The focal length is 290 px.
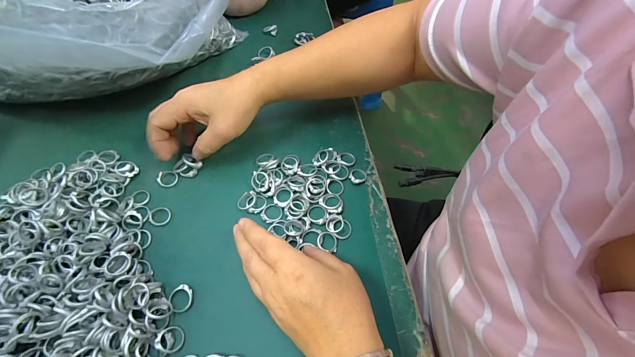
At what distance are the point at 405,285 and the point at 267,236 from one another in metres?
0.139

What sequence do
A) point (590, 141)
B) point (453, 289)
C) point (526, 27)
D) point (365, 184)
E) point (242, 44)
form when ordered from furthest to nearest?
1. point (242, 44)
2. point (365, 184)
3. point (453, 289)
4. point (526, 27)
5. point (590, 141)

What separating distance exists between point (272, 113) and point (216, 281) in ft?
0.699

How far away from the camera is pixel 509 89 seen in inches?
9.29

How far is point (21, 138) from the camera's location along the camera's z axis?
347 millimetres

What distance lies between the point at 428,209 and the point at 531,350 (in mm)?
251

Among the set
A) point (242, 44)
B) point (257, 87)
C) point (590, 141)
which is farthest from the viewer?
point (242, 44)

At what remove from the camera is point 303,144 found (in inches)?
13.90

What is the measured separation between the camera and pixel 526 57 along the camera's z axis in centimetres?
20.8

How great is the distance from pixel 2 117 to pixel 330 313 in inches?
18.47

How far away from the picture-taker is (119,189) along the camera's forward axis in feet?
1.021

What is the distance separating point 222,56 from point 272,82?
0.198 meters

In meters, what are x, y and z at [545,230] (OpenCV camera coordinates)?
(0.145, 0.033, 0.185)

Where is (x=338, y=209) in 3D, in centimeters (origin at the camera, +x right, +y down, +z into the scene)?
(2.2, 3.3, 30.4)

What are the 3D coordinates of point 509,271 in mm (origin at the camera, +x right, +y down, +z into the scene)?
(141, 68, 214)

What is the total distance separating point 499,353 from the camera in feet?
0.618

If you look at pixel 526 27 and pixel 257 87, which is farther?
pixel 257 87

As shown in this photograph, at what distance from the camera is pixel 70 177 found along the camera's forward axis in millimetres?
307

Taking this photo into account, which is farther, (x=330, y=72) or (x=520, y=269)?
(x=330, y=72)

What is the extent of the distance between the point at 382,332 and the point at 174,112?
0.279 m

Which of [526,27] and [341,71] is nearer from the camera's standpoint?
[526,27]

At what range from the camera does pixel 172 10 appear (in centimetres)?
30.7

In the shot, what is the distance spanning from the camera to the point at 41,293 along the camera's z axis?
246 millimetres
